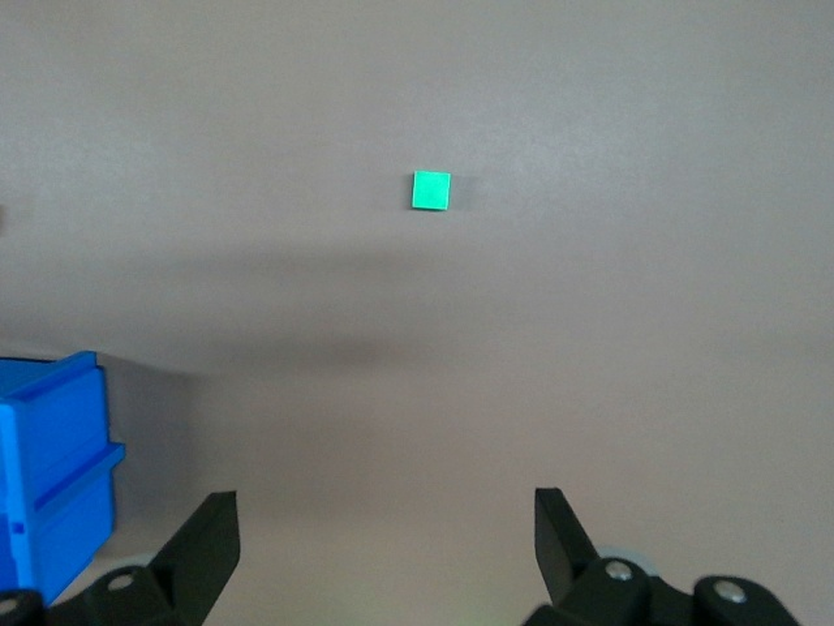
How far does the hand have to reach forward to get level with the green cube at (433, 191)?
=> Around 13.7 inches.
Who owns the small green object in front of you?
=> I can't tell from the photo who owns it.
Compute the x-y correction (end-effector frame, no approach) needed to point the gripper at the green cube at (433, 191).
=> Right by 1.1 inches and up by 5.6 inches.
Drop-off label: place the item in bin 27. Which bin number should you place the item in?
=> I should place it in bin 27.
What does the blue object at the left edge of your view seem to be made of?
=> It seems to be made of plastic.
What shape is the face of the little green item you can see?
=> The face I can see is roughly square.
